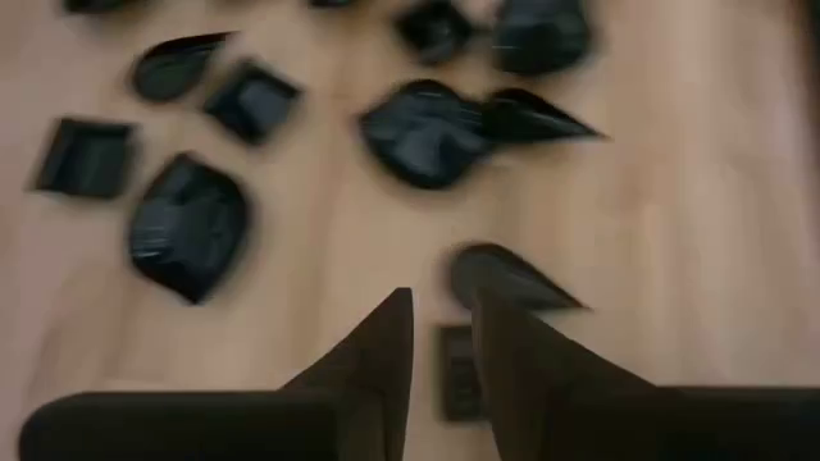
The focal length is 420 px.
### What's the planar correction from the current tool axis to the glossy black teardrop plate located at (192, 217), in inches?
6.1 in left; 1.3 in down

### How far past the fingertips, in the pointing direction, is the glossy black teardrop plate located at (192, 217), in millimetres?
Approximately 168 mm

